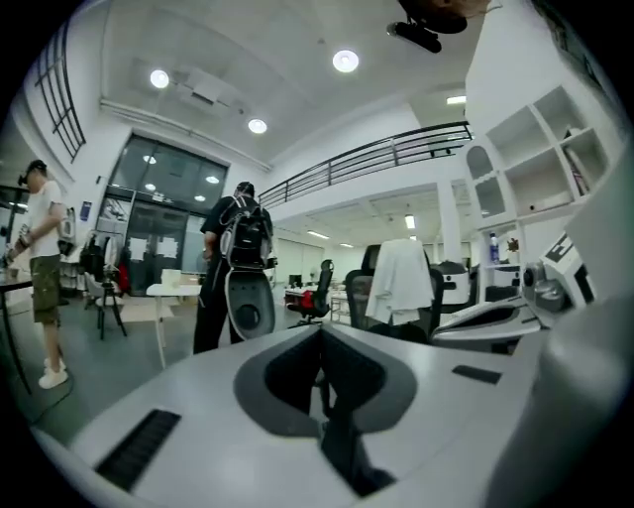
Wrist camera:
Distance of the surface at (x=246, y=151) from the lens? 4.29 metres
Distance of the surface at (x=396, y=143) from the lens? 2.46 metres
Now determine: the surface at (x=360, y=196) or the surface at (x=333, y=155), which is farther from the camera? The surface at (x=333, y=155)
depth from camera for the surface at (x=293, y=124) 3.47 metres
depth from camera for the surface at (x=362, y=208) 3.65 metres
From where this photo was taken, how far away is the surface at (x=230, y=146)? 3.71 metres
